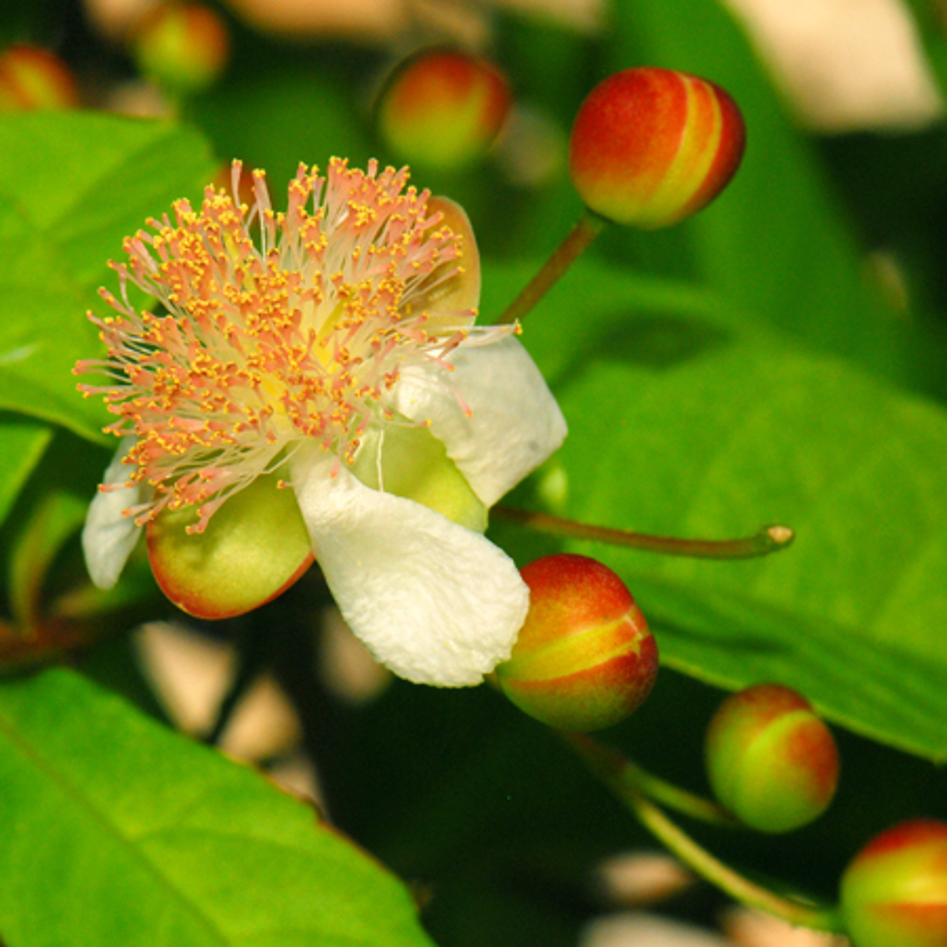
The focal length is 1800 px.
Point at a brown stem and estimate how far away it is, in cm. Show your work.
Location: (651, 541)
Edge pixels: (493, 514), (783, 548)
Apparent size = √((783 − 493)² + (548 − 514)²) = 292 px
True size ≈ 1.8 cm
Distance = focal length × true size ÷ apparent size = 1800 × 1.8 ÷ 292 = 11.1 cm
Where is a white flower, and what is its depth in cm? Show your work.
Location: (320, 417)
Edge pixels: (186, 203), (476, 682)
Apparent size = √((476 − 186)² + (682 − 203)²) = 560 px
True size ≈ 3.7 cm
Distance = focal length × true size ÷ apparent size = 1800 × 3.7 ÷ 560 = 11.9 cm
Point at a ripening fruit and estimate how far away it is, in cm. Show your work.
Location: (655, 146)
Edge pixels: (573, 177), (739, 114)
Apparent size = √((739 − 573)² + (177 − 114)²) = 178 px
True size ≈ 1.2 cm
Distance = focal length × true size ÷ apparent size = 1800 × 1.2 ÷ 178 = 12.1 cm
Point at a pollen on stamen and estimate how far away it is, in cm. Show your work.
Location: (270, 327)
Edge pixels: (123, 436), (438, 213)
Apparent size = √((438 − 123)² + (436 − 213)²) = 386 px
True size ≈ 2.6 cm
Distance = focal length × true size ÷ apparent size = 1800 × 2.6 ÷ 386 = 12.1 cm
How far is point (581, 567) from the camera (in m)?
0.109
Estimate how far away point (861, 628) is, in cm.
13.7
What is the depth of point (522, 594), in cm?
11.0
